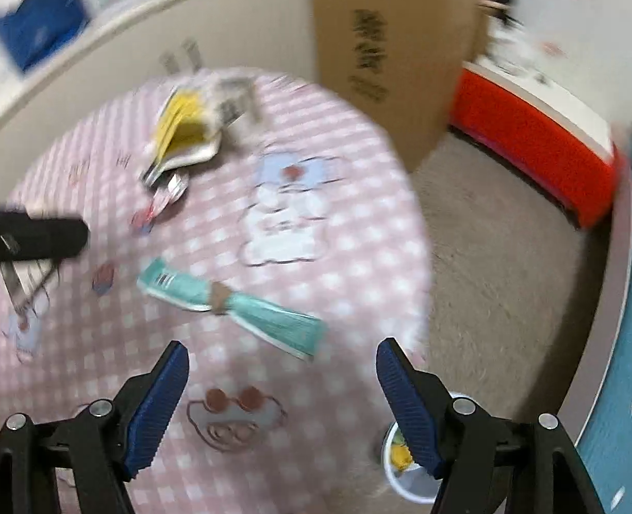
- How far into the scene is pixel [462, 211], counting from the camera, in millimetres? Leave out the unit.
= 1104
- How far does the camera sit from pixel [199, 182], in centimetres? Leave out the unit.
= 29.7
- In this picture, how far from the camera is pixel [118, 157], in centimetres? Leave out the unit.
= 33.0
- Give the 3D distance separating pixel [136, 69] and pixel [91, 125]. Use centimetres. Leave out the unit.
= 31.0
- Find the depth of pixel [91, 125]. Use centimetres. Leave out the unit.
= 37.5
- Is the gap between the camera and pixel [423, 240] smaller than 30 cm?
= Yep.
